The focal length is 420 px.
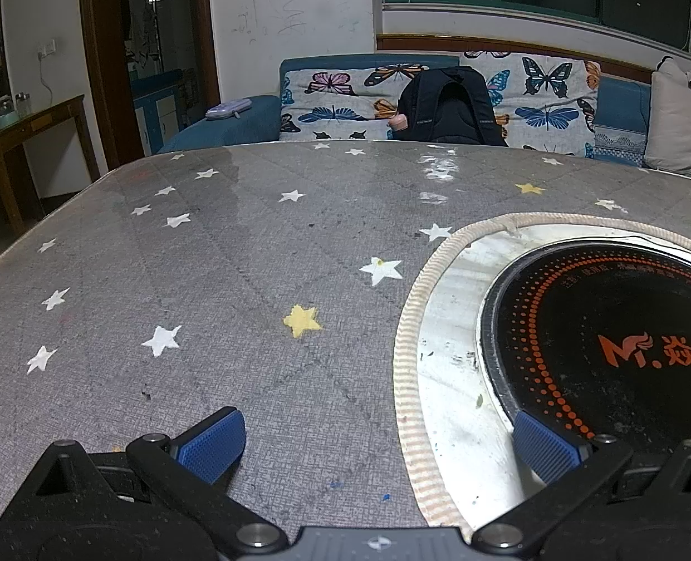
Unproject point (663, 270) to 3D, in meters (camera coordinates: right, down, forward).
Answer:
(0.219, -0.011, 0.225)

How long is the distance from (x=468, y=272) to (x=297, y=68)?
164.2 centimetres

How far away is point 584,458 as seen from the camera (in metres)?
0.084

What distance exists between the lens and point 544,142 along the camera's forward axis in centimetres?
138.6

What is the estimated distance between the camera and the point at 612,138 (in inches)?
57.28

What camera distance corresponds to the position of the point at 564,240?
0.858 ft

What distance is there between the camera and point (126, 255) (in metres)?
0.283

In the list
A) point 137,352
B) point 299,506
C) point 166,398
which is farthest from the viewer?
point 137,352

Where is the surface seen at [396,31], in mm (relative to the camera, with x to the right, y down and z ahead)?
(250, -1386, 1983)

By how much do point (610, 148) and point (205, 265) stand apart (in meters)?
1.809

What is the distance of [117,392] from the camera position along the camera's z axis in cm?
16.9

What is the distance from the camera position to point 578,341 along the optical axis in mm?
180

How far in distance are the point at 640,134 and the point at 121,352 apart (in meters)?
1.998

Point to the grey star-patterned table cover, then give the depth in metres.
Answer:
(211,274), 0.247 metres

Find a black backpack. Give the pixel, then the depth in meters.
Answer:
(451, 107), 1.224 meters

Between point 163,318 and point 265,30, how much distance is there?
6.136 ft

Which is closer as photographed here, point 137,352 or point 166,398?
point 166,398

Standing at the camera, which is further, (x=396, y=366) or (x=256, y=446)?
(x=396, y=366)

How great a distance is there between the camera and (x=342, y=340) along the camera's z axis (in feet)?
0.621
